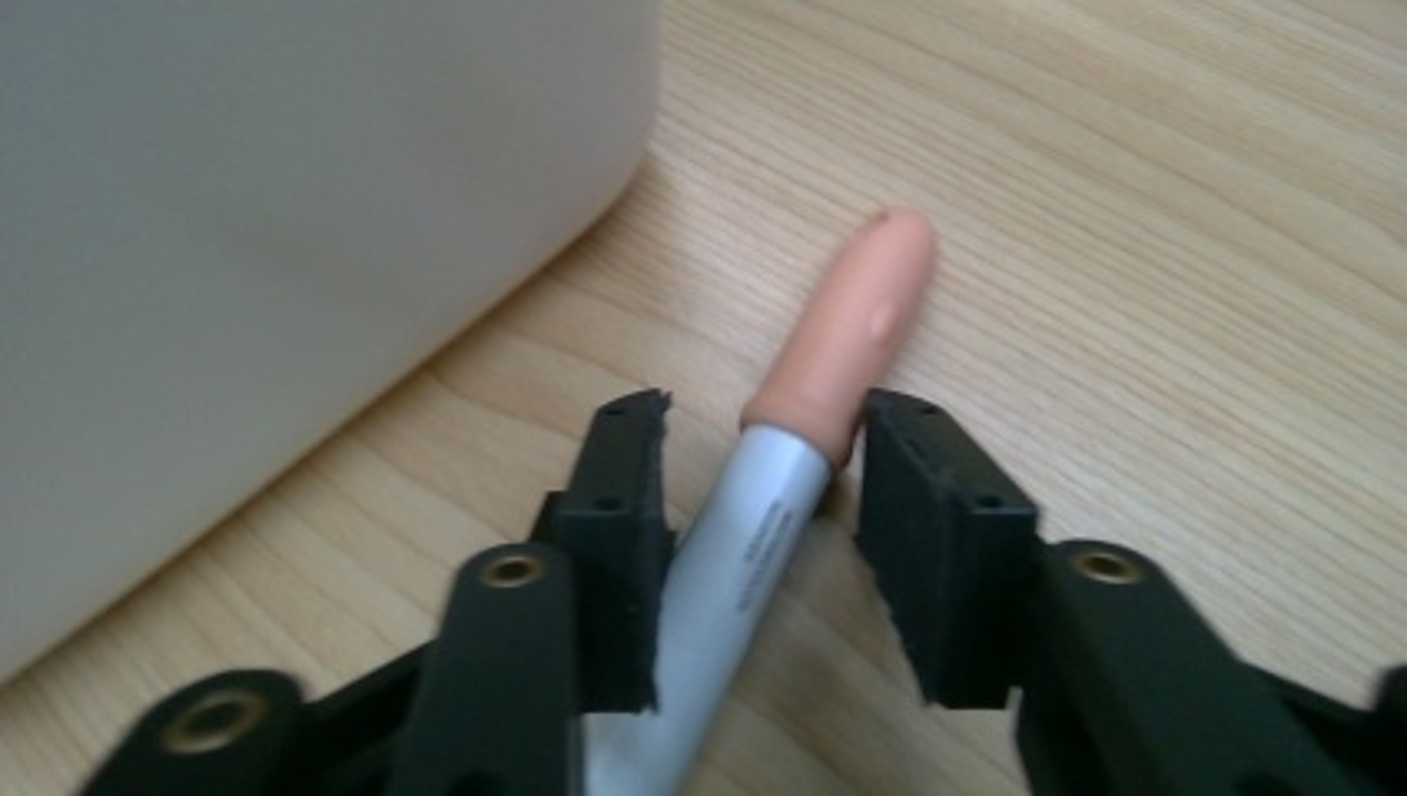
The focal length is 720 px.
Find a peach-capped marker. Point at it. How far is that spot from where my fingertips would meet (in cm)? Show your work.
Where the fingertips would meet: at (759, 440), depth ≈ 11.2 cm
Peach-capped marker: at (841, 339), depth ≈ 9.5 cm
Ahead = object depth − fingertip depth = 9.5 − 11.2 = -1.7 cm
Right of the fingertips ≈ 0.9 cm
Down from the fingertips ≈ -1.4 cm
Total distance = √(ahead² + right² + down²) = √((-1.7)² + 0.9² + (-1.4)²) = 2.4 cm
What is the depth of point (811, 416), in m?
0.09
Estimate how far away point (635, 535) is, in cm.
6.7
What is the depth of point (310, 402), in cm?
9.7
